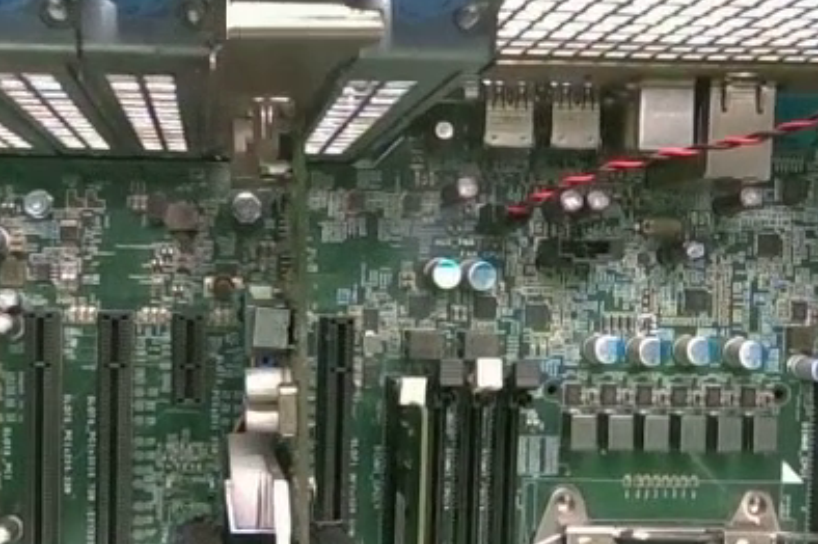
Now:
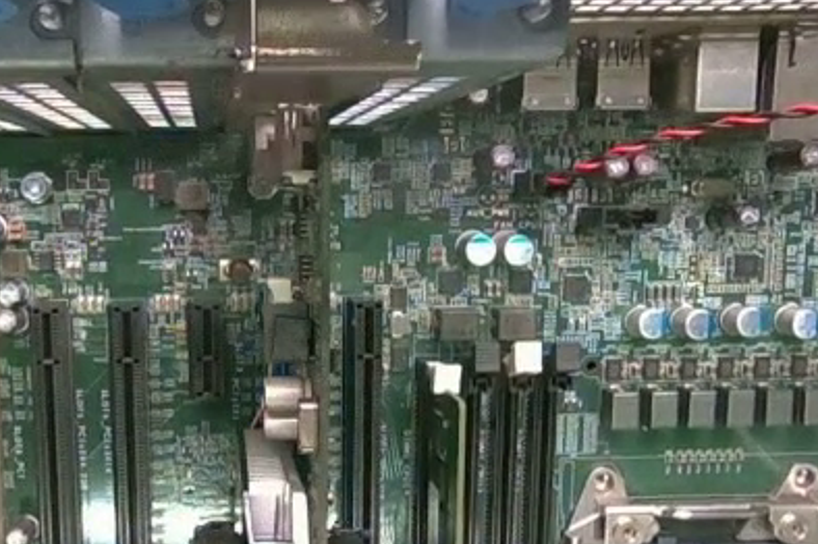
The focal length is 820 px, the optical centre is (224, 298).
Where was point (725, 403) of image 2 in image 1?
[678, 428]
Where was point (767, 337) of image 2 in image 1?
[717, 368]
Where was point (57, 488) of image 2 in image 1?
[41, 488]
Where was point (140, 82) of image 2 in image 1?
[133, 77]
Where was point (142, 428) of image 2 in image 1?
[125, 432]
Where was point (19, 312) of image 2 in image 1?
[15, 317]
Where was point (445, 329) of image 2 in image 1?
[414, 349]
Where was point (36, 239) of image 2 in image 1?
[35, 252]
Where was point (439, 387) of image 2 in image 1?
[405, 398]
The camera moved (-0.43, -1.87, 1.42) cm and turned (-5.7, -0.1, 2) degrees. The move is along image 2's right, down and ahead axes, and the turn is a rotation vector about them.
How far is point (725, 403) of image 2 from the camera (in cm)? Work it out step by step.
In image 1: (678, 428)
Lens distortion: small
Corrected for the turn = (678, 428) rotated by (5.7, 0.1, -2) degrees = (678, 330)
Shift in y = 330 - 403 = -73 px
Pixels from centre = 330 - 298 = 32 px
Depth = (focal length * move down - pixels from centre * move ahead) / shift = (820 * (-1.87) - 32 * 1.42) / (-73) = (-1533.4 - 45.44) / (-73) = -1578.84 / (-73) = 21.6 cm
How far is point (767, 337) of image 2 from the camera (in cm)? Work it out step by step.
In image 1: (717, 368)
Lens distortion: small
Corrected for the turn = (717, 368) rotated by (5.7, 0.1, -2) degrees = (718, 269)
Shift in y = 269 - 337 = -68 px
Pixels from centre = 269 - 298 = -29 px
Depth = (focal length * move down - pixels from centre * move ahead) / shift = (820 * (-1.87) - (-29) * 1.42) / (-68) = (-1533.4 - (-41.18)) / (-68) = -1492.22 / (-68) = 21.9 cm
